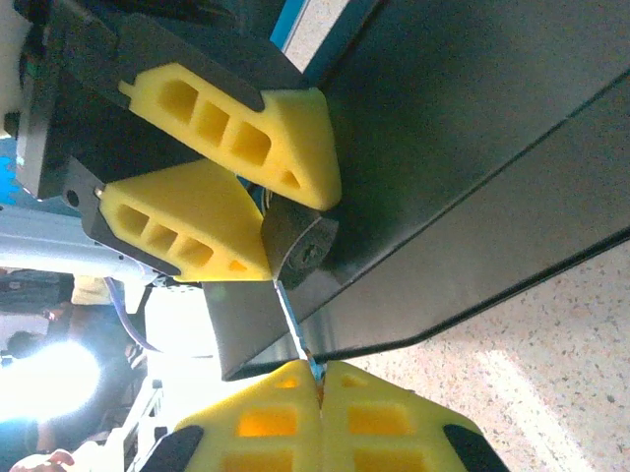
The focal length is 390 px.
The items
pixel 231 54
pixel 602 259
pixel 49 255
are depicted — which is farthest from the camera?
pixel 49 255

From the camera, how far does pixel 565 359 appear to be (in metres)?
0.23

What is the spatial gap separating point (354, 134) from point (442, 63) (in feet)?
0.11

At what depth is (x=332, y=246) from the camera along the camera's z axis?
0.432 ft

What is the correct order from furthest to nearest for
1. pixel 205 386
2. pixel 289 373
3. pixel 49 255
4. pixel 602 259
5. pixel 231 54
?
pixel 205 386 → pixel 49 255 → pixel 602 259 → pixel 231 54 → pixel 289 373

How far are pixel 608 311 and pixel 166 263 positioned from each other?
23.4 cm

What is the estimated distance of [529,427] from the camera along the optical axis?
241mm

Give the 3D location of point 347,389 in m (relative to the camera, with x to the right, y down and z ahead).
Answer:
(0.006, 0.029, 0.075)

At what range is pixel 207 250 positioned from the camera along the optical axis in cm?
13.8

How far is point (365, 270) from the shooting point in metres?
0.12

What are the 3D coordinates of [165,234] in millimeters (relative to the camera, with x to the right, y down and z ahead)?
(-53, -2, 135)

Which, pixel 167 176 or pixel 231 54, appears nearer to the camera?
pixel 231 54

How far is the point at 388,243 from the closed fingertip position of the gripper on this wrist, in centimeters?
4.4

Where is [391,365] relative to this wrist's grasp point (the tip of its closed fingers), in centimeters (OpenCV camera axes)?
(6.4, 7.6, 24.5)

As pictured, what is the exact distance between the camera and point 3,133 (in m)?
0.13

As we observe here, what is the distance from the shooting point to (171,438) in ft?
0.20

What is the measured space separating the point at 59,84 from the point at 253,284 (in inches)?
4.10

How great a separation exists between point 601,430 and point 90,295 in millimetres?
3643

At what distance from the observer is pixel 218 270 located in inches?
5.30

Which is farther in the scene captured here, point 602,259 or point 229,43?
point 602,259

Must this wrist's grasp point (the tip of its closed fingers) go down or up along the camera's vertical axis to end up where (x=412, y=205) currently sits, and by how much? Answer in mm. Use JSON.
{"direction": "up", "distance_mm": 44}

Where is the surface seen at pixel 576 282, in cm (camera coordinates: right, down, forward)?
(15.6, 2.6, 22.9)

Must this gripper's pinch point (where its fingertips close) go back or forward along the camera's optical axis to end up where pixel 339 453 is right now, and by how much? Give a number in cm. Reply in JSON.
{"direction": "back", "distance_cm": 3.7}

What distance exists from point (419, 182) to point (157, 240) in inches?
3.53

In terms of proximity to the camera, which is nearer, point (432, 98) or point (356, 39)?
point (432, 98)

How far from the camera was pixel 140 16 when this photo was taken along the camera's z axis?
9.4 centimetres
